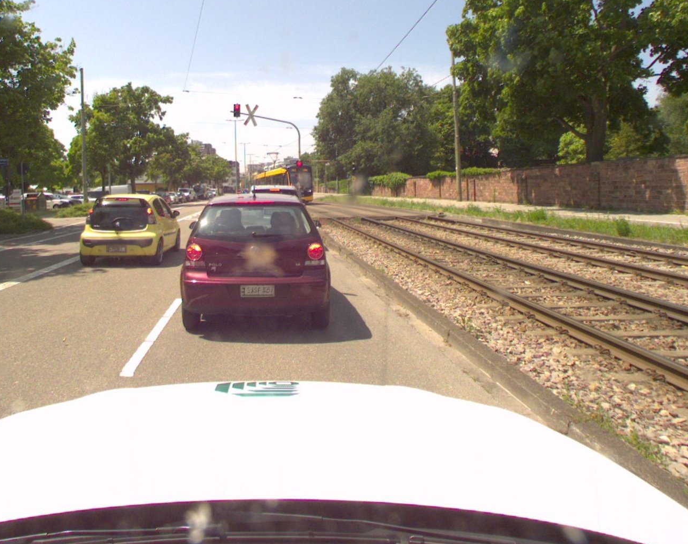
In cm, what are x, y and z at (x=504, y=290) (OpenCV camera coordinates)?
(201, 18, 739)

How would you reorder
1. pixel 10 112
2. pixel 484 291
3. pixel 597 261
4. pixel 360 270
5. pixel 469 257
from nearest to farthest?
pixel 484 291
pixel 360 270
pixel 597 261
pixel 469 257
pixel 10 112

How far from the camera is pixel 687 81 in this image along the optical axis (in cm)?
2309

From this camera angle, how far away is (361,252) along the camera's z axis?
1225 cm

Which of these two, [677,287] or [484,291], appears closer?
[484,291]

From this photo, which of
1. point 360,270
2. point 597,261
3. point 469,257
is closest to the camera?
point 360,270

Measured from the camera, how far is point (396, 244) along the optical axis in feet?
46.8

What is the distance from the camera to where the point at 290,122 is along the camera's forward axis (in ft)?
95.4

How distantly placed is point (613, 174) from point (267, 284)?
21850 mm

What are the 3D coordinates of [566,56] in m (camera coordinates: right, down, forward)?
(8.44, -8.32, 20.80)

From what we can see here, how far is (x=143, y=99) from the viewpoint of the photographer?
47513 mm

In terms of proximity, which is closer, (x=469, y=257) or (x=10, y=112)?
(x=469, y=257)

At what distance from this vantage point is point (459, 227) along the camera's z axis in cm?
1982

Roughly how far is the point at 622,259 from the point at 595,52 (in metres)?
11.6

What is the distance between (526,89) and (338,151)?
169 feet

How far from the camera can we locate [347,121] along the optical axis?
73917mm

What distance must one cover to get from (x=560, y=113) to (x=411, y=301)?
2117 centimetres

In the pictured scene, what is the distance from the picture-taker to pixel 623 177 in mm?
22726

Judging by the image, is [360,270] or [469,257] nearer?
[360,270]

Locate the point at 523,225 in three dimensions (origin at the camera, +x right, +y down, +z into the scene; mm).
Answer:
(5703, -1631, 18287)

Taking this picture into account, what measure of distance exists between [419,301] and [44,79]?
19.1 metres

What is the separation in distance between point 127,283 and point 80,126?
3474cm

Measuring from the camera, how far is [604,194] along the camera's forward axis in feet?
78.7
